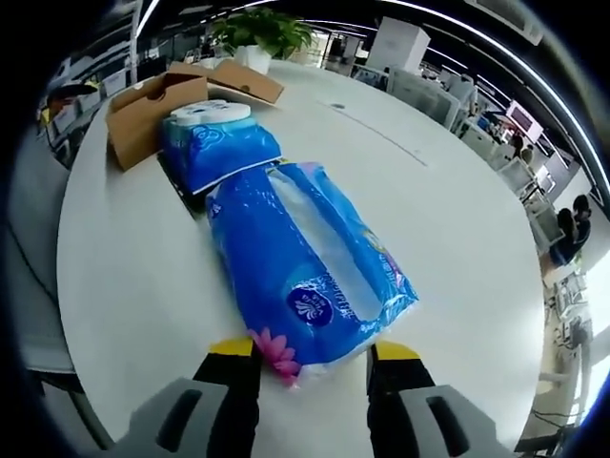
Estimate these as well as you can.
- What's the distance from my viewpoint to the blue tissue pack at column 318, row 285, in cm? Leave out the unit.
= 9
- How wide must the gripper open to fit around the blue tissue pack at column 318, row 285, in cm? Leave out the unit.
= 8
